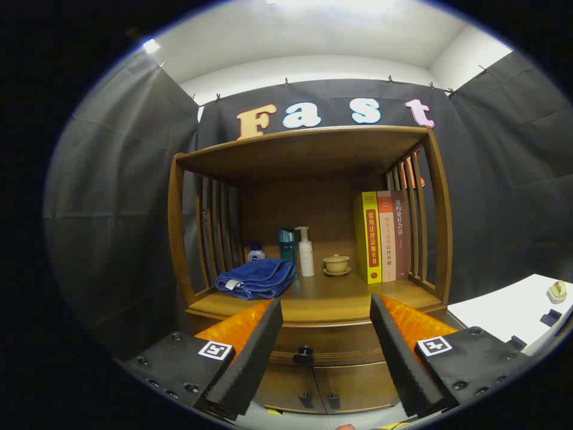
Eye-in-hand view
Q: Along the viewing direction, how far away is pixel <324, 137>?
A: In camera coordinates, pixel <324, 137> has a depth of 0.365m.
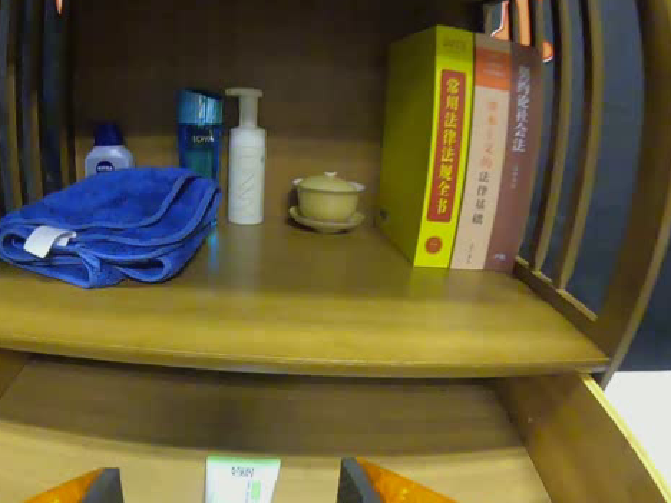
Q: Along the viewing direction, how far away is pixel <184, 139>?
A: In camera coordinates, pixel <184, 139> has a depth of 0.509m.
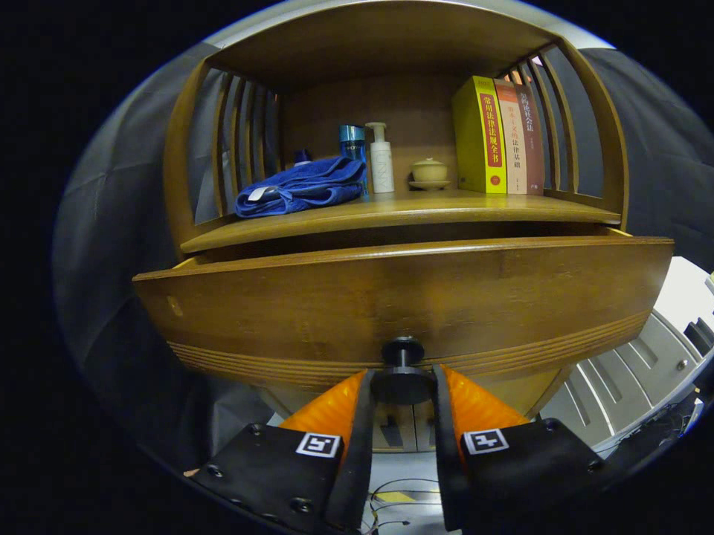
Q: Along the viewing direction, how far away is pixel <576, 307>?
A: In camera coordinates, pixel <576, 307> has a depth of 0.112m.
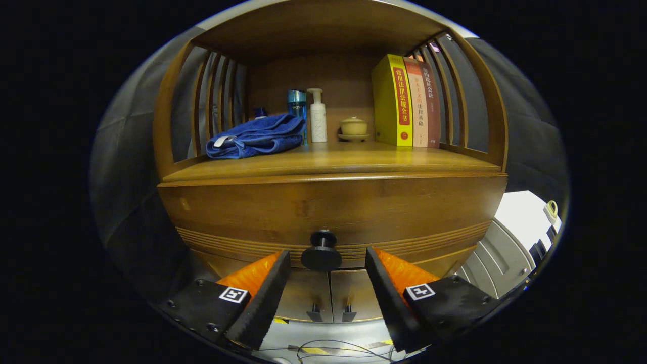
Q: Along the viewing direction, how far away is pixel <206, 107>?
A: In camera coordinates, pixel <206, 107> has a depth of 0.260m.
